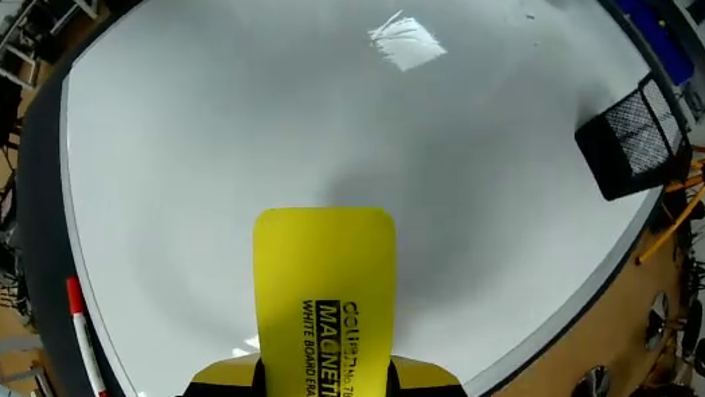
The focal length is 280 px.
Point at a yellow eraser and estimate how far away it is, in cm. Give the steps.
Pixel: (323, 260)
Opposite edges: (258, 335), (392, 335)
Span in the image = 392 - 258 = 134 px
Physical span ≈ 4.8 cm
Distance = focal length · physical span / span in the image = 280 · 4.8 / 134 = 10.0 cm
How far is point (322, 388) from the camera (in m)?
0.10
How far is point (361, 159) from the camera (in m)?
0.19
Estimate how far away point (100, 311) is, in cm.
19.7
